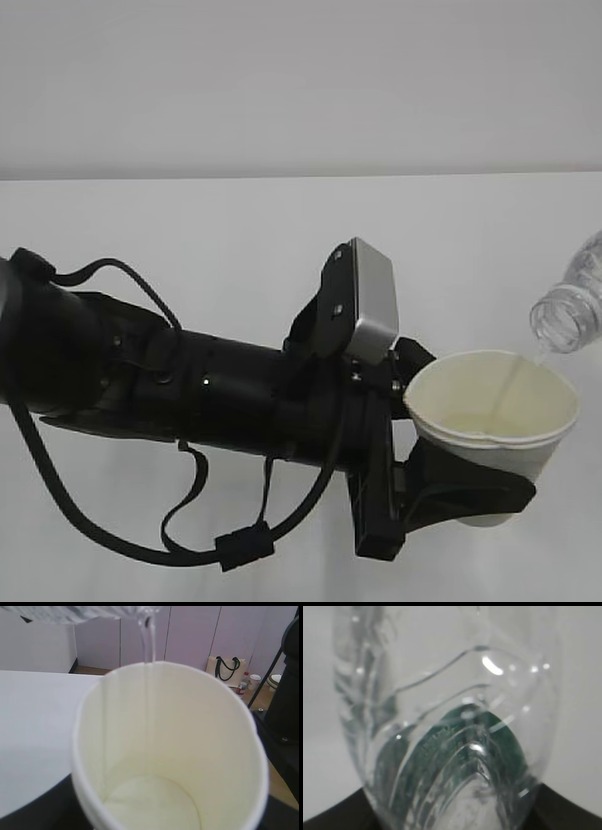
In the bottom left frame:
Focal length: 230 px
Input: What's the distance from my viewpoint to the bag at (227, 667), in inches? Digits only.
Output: 84.8
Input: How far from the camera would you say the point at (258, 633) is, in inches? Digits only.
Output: 80.0
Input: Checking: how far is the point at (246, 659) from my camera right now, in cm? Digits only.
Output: 215.9
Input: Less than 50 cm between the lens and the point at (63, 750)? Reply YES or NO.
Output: YES
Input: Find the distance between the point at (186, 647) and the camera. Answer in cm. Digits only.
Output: 203.9
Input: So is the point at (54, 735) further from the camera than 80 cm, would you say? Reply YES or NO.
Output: NO
